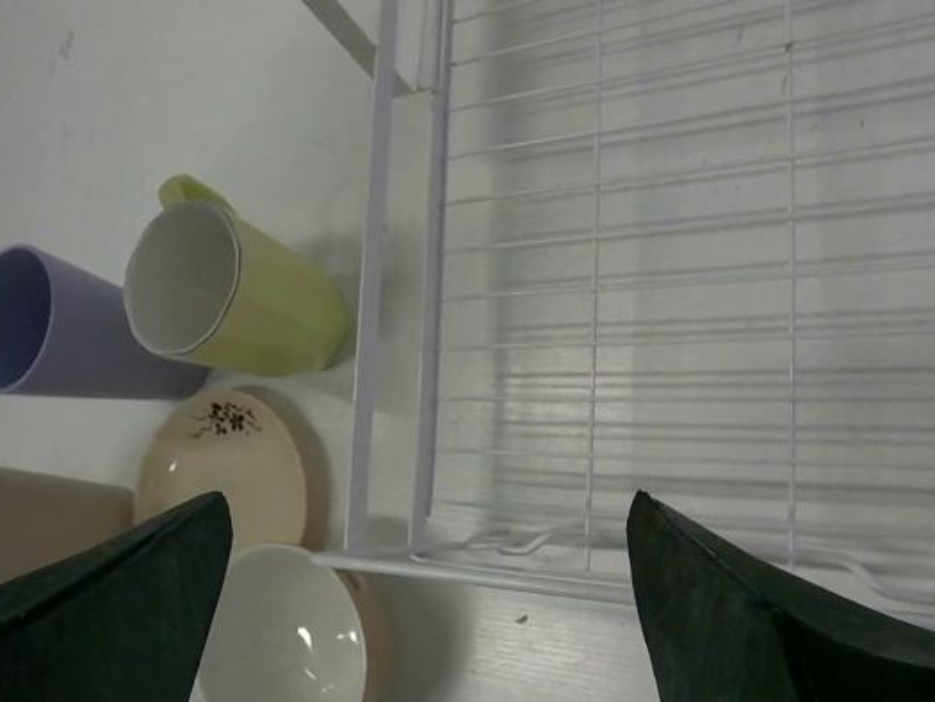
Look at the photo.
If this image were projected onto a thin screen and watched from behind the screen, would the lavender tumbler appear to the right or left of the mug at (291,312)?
right
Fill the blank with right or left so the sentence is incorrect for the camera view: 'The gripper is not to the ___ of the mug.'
right
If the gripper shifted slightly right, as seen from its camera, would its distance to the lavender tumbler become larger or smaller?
larger
